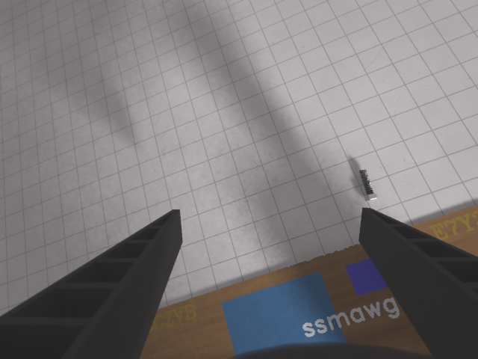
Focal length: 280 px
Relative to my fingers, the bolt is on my right.
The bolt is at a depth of six inches.
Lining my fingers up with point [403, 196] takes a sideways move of three inches right.
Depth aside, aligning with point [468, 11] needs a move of five inches right and four inches up.
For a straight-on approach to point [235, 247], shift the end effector one inch left and one inch down.
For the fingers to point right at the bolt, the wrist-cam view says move up.
